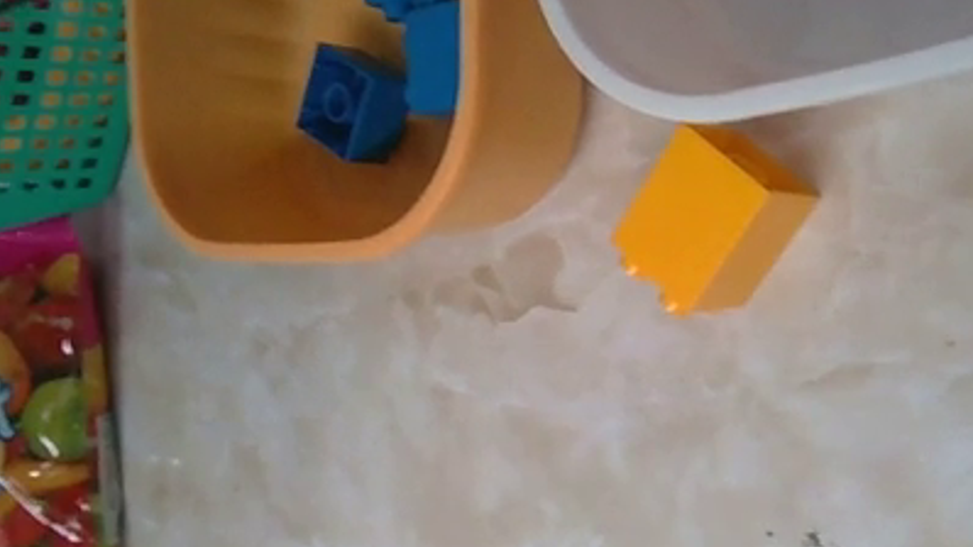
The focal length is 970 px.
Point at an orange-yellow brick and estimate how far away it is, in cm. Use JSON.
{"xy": [715, 218], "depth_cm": 24.2}
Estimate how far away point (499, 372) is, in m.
0.33
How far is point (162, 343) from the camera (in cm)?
45.4
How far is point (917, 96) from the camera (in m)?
0.24
